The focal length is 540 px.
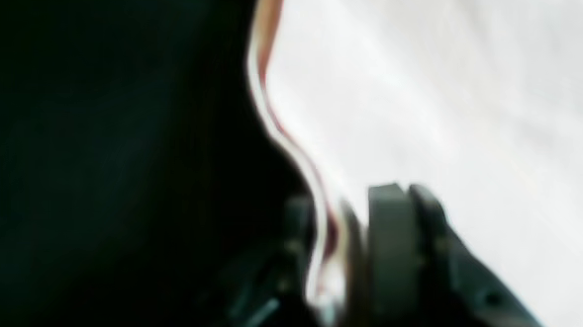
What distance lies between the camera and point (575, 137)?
0.16 meters

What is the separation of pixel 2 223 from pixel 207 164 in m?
0.04

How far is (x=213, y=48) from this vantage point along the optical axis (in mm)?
149

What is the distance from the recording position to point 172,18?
0.486ft

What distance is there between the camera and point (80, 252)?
4.81 inches

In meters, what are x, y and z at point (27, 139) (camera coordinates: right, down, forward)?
(-0.058, -0.004, 0.129)

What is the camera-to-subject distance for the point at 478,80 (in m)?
0.16

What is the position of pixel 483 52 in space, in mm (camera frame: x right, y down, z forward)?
(58, -33, 161)

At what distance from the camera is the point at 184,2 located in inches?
5.94

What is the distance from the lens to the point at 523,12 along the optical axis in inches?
6.60

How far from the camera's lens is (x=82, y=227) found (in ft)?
0.41

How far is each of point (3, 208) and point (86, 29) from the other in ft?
0.15

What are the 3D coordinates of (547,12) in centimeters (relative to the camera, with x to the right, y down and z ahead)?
(8.1, -4.7, 16.9)

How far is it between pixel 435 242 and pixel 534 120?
8.4 cm

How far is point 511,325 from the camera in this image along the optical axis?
0.07 meters
